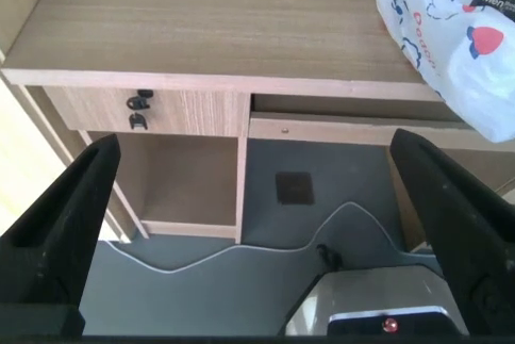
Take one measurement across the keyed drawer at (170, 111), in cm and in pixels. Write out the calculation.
True size ≈ 27.8 cm
Edges: (56, 107), (248, 115)
Apparent size = √((248 - 56)² + (115 - 107)²) = 192 px
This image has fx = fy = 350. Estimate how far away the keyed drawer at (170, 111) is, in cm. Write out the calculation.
Distance from the camera = focal length · true size / apparent size = 350 · 27.8 / 192 = 50.7 cm
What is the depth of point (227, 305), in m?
0.921
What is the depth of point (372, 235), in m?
1.017
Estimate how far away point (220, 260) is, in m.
0.986
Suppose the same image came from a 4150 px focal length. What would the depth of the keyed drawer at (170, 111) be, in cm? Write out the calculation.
Distance from the camera = focal length · true size / apparent size = 4150 · 27.8 / 192 = 600.9 cm
